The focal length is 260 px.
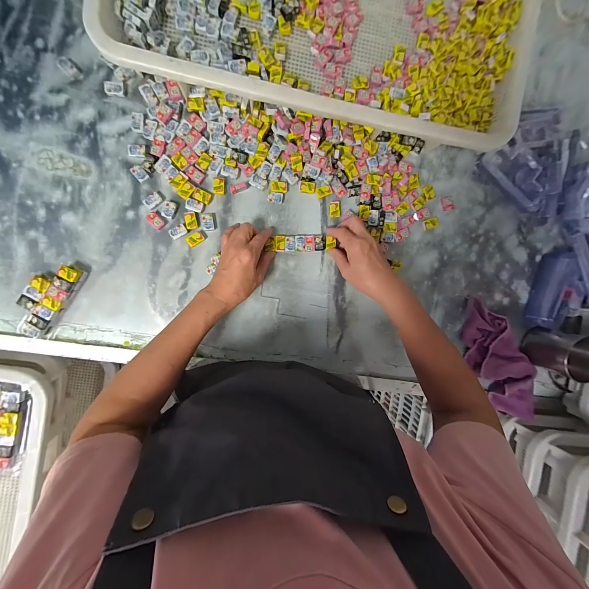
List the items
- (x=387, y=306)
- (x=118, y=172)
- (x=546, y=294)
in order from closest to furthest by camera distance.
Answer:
(x=387, y=306)
(x=118, y=172)
(x=546, y=294)

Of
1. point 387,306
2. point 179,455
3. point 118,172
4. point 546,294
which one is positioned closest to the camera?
point 179,455

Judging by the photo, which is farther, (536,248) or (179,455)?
(536,248)

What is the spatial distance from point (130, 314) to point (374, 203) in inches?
17.84

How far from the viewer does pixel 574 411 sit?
0.477m

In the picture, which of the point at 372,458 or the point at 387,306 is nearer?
the point at 372,458

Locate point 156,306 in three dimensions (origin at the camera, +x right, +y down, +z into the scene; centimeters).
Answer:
(-23.0, 1.9, 42.4)

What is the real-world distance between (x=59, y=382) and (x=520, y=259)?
2.899 feet

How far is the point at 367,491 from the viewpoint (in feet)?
0.713

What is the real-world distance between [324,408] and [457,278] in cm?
36.7

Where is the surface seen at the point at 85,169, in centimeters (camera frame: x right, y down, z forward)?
(-32.8, -19.6, 40.1)

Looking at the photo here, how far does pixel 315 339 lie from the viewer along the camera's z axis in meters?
0.458

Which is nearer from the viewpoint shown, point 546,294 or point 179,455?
point 179,455

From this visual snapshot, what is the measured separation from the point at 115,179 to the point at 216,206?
0.161 m

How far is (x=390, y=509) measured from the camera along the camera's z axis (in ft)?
0.675

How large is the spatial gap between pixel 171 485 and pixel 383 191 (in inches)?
18.97

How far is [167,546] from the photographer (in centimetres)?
17.6

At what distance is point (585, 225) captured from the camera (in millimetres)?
470

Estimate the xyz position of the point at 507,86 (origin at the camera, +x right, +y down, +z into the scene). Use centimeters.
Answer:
(35.2, -34.4, 42.3)

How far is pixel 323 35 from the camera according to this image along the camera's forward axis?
39.6 cm

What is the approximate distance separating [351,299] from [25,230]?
535 mm

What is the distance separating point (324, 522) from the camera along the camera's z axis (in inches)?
7.56

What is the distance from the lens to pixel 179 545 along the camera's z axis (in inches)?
6.95
